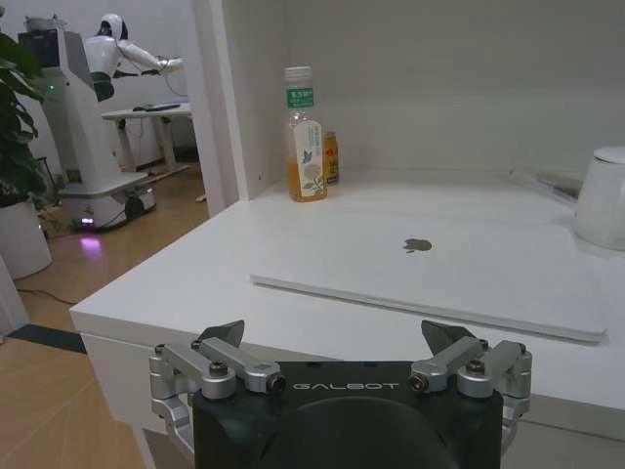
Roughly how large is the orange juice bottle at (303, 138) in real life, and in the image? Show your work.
True size ≈ 20.2 cm
Edges: (298, 66), (308, 201)
Size in pixels = sqrt((308 - 298)^2 + (201 - 66)^2) = 135 px
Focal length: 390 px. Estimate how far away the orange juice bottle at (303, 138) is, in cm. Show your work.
Depth = focal length * true size / size in pixels = 390 * 20.2 / 135 = 58.4 cm
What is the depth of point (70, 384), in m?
1.354
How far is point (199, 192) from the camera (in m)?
3.415
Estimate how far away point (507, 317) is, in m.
0.297
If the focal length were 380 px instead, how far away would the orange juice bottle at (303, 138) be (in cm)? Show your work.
Depth = focal length * true size / size in pixels = 380 * 20.2 / 135 = 56.9 cm
